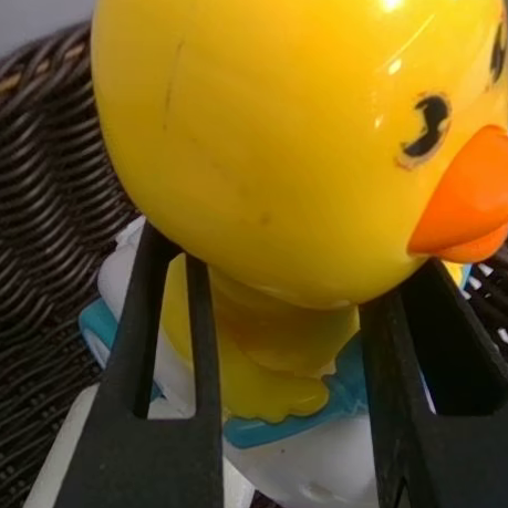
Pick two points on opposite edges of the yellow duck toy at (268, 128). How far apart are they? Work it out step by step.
Actual size: about 6.2 cm
Opposite edges: (128, 193), (505, 20)
Size in the image = sqrt((505 - 128)^2 + (193 - 20)^2) = 415 px
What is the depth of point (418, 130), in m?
0.10
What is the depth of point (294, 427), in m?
0.15
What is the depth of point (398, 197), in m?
0.10
